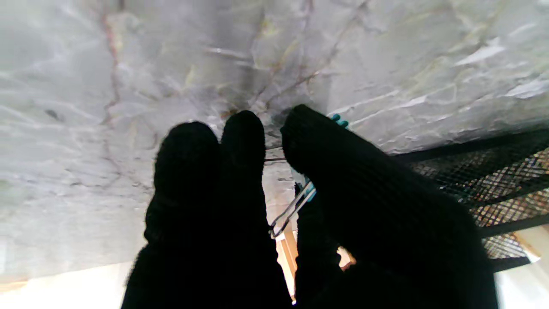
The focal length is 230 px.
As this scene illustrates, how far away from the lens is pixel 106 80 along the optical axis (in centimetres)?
7.2

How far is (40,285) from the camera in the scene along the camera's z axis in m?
0.40

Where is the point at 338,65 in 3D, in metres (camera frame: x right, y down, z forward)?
(0.025, -0.033, 0.085)

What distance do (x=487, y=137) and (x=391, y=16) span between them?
0.18 m

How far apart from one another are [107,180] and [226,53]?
107mm

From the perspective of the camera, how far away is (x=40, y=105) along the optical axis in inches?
2.99

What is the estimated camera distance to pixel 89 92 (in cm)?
7.5

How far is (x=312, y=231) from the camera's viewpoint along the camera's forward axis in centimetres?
13.6

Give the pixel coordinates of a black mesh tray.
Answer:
(484,180)

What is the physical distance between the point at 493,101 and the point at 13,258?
1.471 feet

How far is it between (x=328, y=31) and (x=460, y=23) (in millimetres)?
47

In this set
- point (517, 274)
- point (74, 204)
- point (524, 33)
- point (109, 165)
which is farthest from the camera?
point (517, 274)

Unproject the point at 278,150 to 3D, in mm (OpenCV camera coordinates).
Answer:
(6, -3, 139)

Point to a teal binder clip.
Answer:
(306, 190)

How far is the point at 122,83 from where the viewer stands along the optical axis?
0.07m

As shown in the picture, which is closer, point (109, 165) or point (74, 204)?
point (109, 165)

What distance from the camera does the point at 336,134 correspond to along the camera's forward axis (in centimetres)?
7.8

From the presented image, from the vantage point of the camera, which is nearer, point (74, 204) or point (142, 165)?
point (142, 165)

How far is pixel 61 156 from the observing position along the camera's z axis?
0.10m
